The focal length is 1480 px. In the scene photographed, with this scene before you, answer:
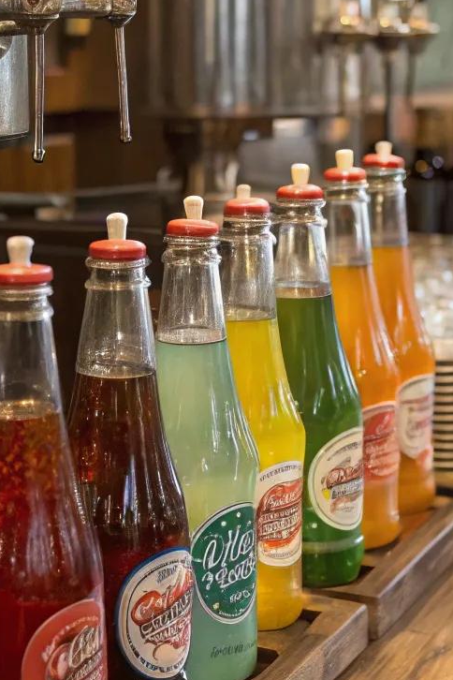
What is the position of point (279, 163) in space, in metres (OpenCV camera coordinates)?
(0.10, -0.33, 2.75)

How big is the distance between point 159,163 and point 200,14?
56cm

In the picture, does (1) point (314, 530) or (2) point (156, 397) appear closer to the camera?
(2) point (156, 397)

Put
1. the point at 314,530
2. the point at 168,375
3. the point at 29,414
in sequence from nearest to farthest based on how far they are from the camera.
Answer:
the point at 29,414
the point at 168,375
the point at 314,530

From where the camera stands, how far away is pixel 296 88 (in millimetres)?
1685

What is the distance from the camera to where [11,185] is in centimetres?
296

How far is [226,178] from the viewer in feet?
5.87

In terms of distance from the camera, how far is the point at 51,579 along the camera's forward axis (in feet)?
2.41

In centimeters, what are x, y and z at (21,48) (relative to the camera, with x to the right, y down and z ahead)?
(-15, -21, 107)

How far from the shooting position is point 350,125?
308 centimetres

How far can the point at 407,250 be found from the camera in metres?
1.26

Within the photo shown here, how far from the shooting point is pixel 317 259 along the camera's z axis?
1022 millimetres

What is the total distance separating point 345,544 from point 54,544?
15.6 inches

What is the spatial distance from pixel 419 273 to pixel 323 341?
0.81m

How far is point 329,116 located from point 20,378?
1102 mm

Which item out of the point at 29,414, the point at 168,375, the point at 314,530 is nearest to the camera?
the point at 29,414

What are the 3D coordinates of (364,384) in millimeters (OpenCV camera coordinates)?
(105, 34, 1123)

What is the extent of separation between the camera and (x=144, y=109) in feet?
5.64

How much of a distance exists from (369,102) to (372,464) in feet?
3.00

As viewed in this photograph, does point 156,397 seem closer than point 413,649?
Yes

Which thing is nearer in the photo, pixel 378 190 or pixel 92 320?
pixel 92 320

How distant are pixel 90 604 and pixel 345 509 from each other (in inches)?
14.2

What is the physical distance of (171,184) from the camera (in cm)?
190
